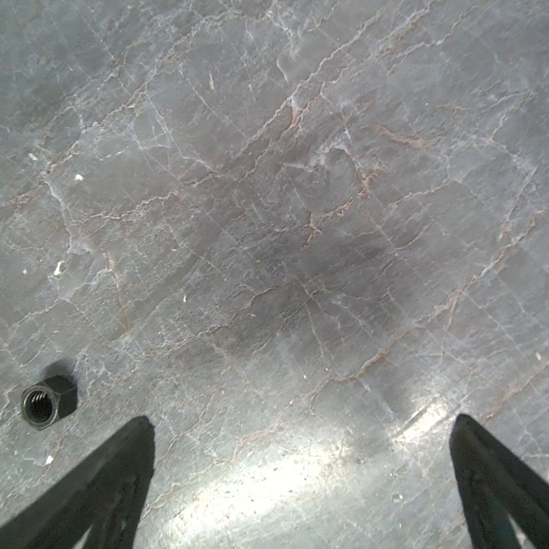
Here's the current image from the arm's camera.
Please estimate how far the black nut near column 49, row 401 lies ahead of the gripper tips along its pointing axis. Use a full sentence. The remaining forward travel before the fingers are even with the black nut near column 49, row 401 is 2.1 in.
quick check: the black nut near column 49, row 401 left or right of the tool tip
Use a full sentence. The black nut near column 49, row 401 is positioned to the gripper's left.
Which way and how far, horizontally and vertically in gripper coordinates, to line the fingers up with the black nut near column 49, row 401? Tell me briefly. You'd move 5.1 in left and 1.8 in down.
